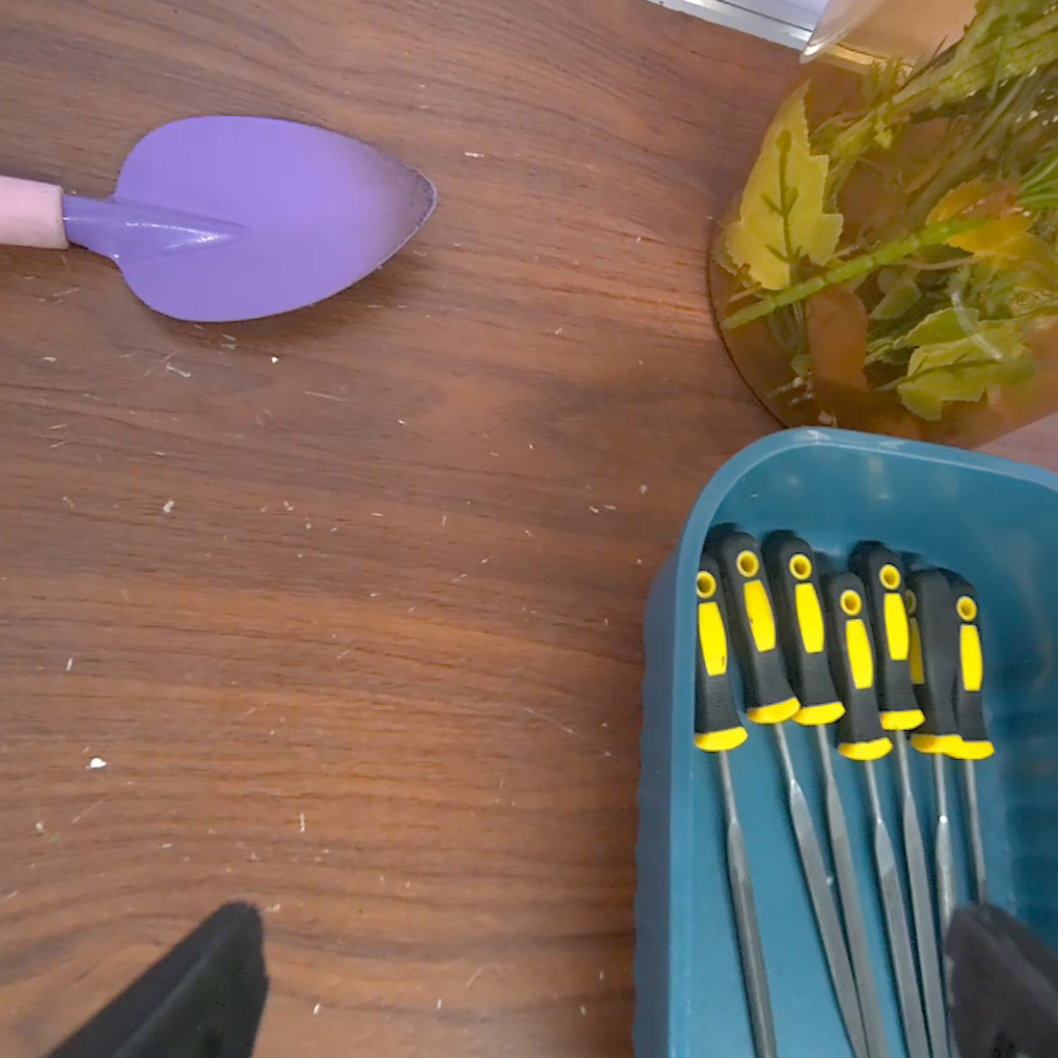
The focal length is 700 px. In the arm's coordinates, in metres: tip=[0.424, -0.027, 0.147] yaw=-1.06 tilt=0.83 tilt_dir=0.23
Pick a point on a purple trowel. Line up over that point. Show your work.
Purple trowel: pixel (252, 216)
Where the gripper would land: (471, 834)
Offset right in the picture ≈ -0.087 m
Offset up in the picture ≈ 0.187 m
Picture right, in the arm's axes = (cos(yaw), sin(yaw)) = (cos(-1.06), sin(-1.06)) = (0.489, -0.872)
Picture up, in the arm's axes = (-sin(yaw), cos(yaw)) = (0.872, 0.489)
Move = offset right × picture right + offset up × picture up = -0.087 × (0.489, -0.872) + 0.187 × (0.872, 0.489) = (0.121, 0.167) m
Goal = tip + move = (0.424, -0.027) + (0.121, 0.167) = (0.545, 0.140) m
Length of the move = √(0.121² + 0.167²) = 0.206 m
Lined up already (within 0.02 m)? 0.206 ≥ 0.02, so no
